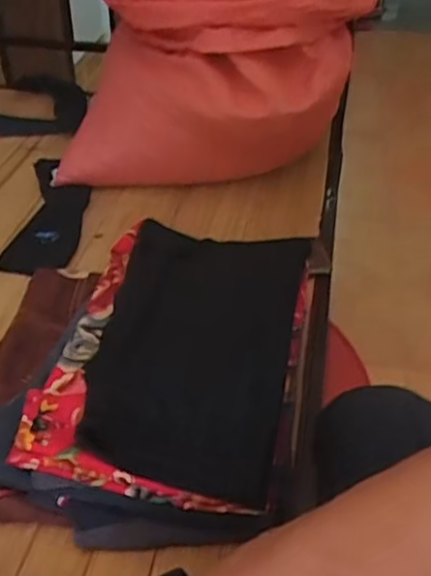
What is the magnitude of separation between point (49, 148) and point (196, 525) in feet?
2.251

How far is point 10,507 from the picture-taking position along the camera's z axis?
530mm

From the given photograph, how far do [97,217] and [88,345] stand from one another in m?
0.344

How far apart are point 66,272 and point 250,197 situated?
1.078 feet

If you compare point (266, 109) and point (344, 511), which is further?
point (266, 109)

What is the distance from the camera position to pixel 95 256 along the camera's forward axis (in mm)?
861

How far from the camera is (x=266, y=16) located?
2.573ft

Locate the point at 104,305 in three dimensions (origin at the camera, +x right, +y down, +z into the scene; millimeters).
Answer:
(-110, 17, 638)

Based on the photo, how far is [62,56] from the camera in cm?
136.5

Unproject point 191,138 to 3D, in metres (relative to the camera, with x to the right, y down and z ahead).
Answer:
(-0.034, -0.207, 0.889)

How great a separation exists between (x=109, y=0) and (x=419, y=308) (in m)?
0.864

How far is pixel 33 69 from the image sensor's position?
139.7cm

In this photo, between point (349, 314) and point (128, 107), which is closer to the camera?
point (128, 107)

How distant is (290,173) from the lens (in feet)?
3.127

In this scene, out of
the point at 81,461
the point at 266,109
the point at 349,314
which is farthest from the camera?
the point at 349,314

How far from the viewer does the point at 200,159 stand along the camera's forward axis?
2.985 feet

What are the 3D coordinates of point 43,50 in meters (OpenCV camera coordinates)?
(-0.365, -0.502, 1.352)

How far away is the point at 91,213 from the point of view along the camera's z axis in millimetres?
924

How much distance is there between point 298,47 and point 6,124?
1.784 ft

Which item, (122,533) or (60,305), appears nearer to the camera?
(122,533)

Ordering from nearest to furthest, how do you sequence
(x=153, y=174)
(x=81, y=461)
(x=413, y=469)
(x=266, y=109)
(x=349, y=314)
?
(x=413, y=469), (x=81, y=461), (x=266, y=109), (x=153, y=174), (x=349, y=314)

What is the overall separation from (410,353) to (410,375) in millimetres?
118

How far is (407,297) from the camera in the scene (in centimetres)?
136.5
